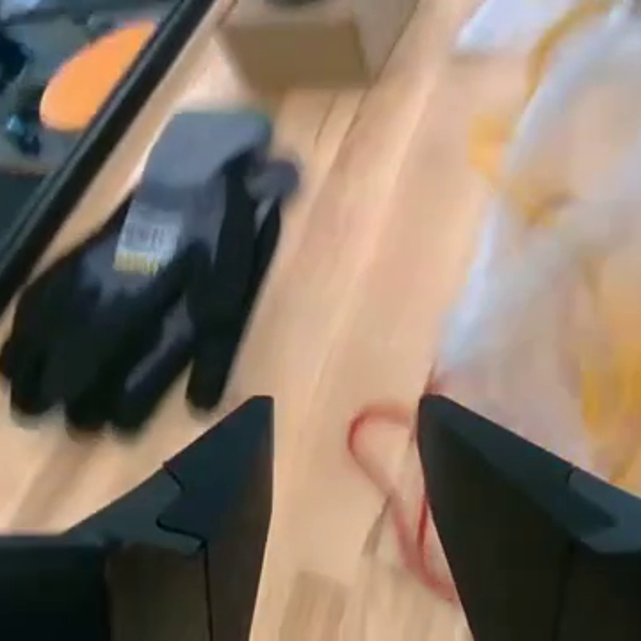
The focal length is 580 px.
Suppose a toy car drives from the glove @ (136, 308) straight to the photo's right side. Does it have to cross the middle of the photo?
yes

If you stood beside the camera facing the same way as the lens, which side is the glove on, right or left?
left

